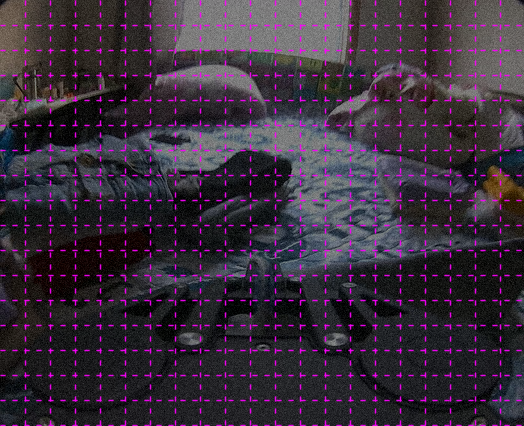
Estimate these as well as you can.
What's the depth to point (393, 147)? 891 mm
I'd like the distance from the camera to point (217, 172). 430 mm
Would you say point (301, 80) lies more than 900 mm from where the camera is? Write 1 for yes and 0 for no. 1
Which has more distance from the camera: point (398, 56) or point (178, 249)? Point (398, 56)
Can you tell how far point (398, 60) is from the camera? 1420 mm
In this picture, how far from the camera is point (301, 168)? 653 mm
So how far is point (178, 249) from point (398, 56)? 2020 mm
